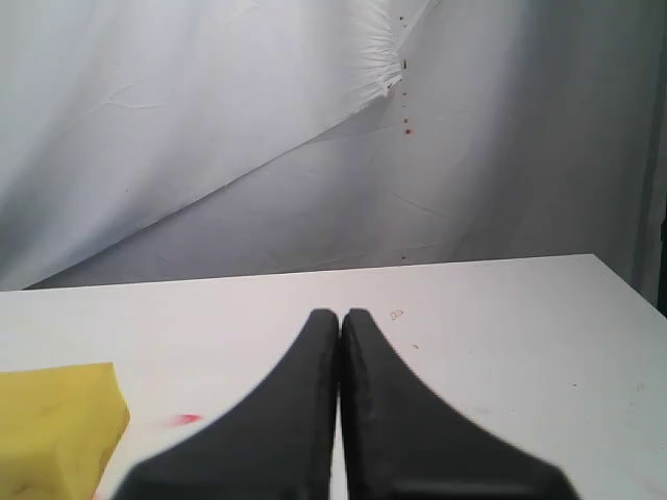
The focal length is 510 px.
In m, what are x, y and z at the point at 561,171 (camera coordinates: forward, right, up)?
(0.770, 0.341, 0.086)

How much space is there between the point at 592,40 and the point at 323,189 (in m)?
0.420

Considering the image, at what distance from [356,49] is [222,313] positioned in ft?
1.283

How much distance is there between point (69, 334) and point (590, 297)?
59.5cm

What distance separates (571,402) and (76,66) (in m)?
0.703

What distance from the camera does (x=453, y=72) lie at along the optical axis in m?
0.716

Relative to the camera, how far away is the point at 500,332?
528mm

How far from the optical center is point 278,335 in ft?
1.828

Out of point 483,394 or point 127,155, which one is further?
point 127,155

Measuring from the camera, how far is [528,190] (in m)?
0.782

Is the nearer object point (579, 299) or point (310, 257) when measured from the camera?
point (579, 299)

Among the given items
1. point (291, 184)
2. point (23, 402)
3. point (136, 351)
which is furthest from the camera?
point (291, 184)

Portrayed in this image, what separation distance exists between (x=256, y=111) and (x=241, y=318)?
11.74 inches

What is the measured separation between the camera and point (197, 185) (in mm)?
770

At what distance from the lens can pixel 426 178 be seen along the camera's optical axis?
0.775 metres

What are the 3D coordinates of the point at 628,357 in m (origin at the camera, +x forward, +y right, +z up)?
(0.475, 0.272, -0.118)

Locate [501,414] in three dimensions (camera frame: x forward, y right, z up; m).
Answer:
(0.420, 0.138, -0.150)

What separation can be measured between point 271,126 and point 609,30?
0.475 m

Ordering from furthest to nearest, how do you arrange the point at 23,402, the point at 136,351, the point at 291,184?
the point at 291,184 → the point at 136,351 → the point at 23,402

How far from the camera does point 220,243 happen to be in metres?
0.813

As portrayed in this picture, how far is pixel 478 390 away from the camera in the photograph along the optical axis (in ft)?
1.473

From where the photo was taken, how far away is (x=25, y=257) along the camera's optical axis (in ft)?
2.669
